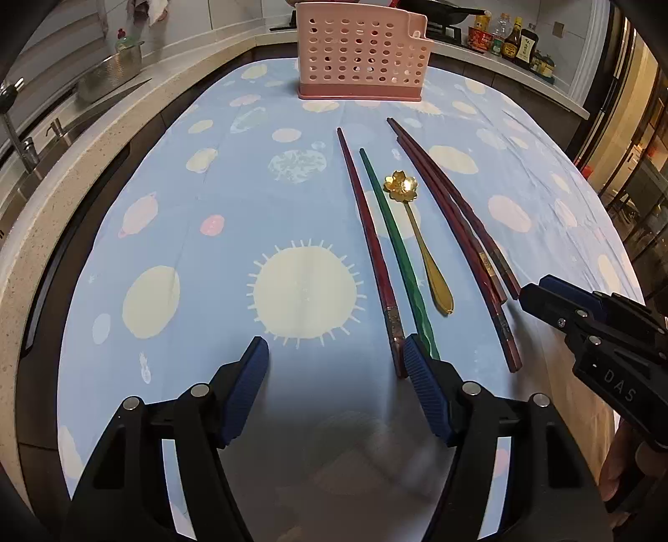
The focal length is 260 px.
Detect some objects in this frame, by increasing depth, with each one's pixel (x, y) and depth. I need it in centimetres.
dark red chopstick: [506, 338]; 13.1 cm
dark red chopstick: [396, 336]; 13.5 cm
green chopstick: [424, 330]; 13.7 cm
gold flower spoon: [401, 188]; 18.7 cm

